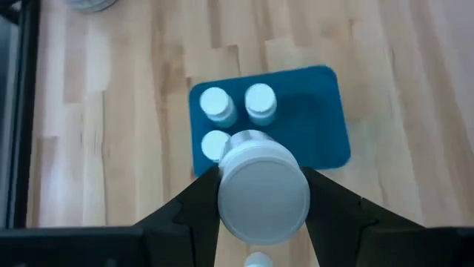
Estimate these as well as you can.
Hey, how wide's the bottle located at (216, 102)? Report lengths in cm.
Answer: 3.7
